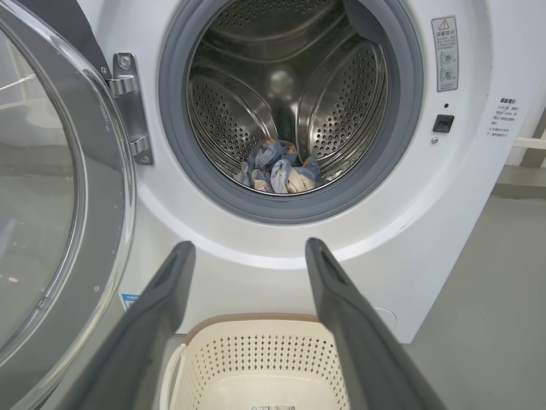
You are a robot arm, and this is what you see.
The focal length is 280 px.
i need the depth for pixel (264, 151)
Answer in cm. About 53.6 centimetres.
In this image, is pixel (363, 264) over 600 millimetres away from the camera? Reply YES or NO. NO
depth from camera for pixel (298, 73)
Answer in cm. Around 61.7 centimetres.
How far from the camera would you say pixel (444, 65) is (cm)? About 31.3 centimetres.
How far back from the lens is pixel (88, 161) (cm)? Depth: 23.6 centimetres.
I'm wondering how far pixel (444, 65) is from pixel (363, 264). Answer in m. About 0.294 metres.
